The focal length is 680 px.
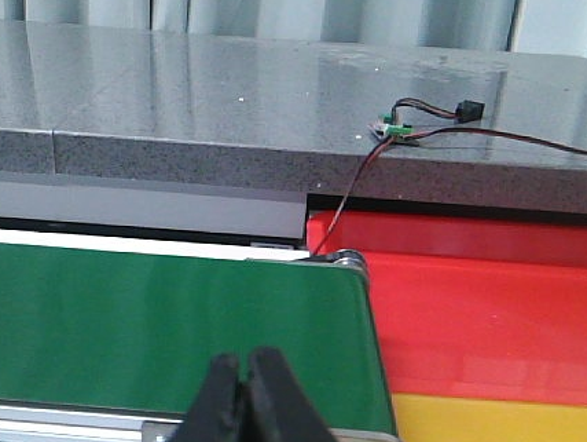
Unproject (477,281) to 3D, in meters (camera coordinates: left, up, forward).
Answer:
(-0.152, -0.050, 0.579)

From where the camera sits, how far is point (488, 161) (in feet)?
1.903

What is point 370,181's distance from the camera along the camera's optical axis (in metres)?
0.584

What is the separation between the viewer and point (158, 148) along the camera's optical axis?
578 millimetres

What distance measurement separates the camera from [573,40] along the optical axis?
3.697ft

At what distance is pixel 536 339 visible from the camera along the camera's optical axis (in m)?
0.505

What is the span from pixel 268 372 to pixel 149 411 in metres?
0.211

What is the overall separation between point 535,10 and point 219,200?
0.746 m

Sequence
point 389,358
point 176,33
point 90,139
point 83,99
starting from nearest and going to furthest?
point 389,358, point 90,139, point 83,99, point 176,33

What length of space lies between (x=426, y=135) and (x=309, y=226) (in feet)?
0.444

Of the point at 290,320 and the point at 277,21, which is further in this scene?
the point at 277,21

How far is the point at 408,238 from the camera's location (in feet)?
2.005

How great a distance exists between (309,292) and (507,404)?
0.123 meters

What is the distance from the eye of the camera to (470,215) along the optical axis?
2.031 ft

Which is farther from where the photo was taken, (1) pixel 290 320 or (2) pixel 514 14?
(2) pixel 514 14

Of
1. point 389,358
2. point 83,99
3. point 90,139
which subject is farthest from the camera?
point 83,99

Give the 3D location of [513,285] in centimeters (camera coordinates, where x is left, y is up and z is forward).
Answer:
(-18.1, -5.3, 57.9)

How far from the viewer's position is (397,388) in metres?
0.390

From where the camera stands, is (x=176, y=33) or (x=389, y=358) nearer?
(x=389, y=358)

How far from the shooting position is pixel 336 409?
309mm

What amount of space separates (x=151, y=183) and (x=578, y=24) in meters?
0.820

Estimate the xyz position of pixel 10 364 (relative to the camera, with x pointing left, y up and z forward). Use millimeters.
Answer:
(134, -68, 313)

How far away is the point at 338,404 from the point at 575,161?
381 mm
